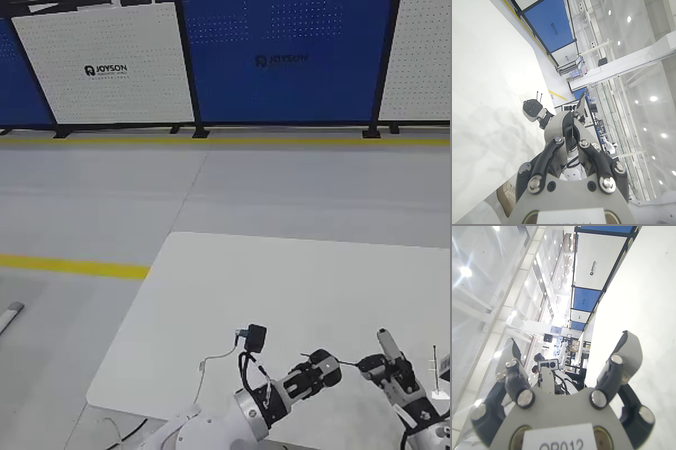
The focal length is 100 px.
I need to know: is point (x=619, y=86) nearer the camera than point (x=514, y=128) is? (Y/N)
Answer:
N
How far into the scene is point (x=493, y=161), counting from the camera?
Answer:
20 cm
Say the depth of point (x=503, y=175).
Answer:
20 cm
